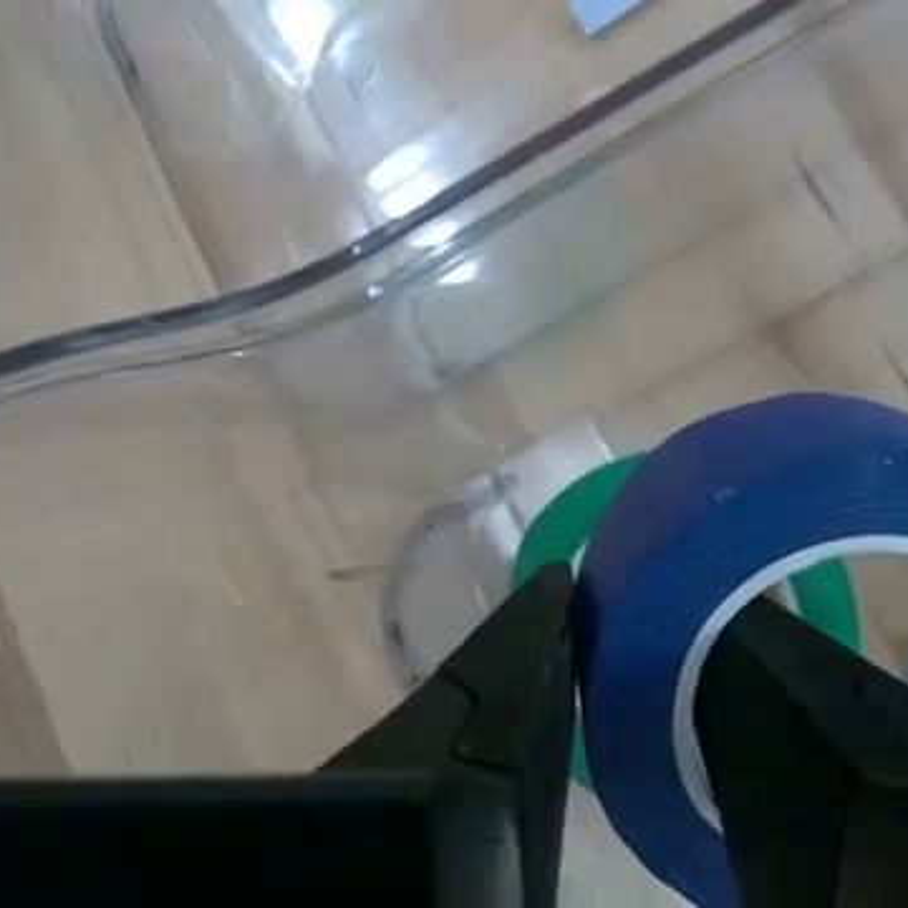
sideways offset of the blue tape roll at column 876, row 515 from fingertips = 2.3 cm to the right
